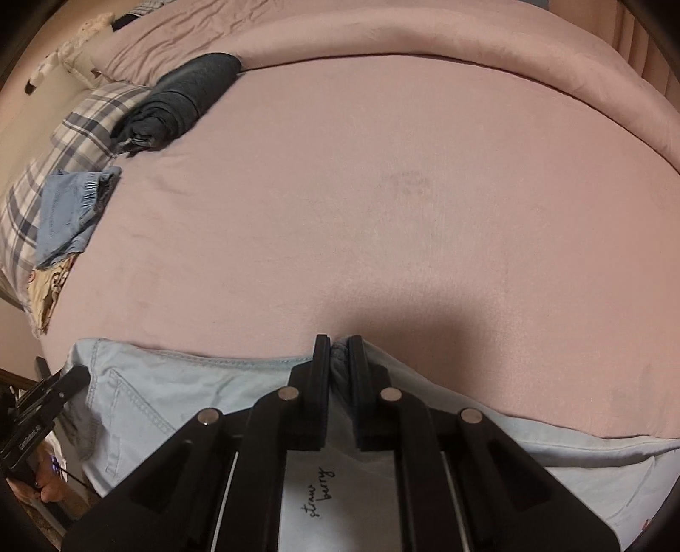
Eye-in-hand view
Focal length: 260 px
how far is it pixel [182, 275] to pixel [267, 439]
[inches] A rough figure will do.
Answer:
Around 7 in.
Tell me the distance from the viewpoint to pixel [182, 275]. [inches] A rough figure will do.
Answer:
It's about 8 in away.
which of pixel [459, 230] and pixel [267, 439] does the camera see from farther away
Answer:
It would be pixel [459, 230].
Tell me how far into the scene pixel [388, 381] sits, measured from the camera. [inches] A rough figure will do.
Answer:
It's about 4 in away.
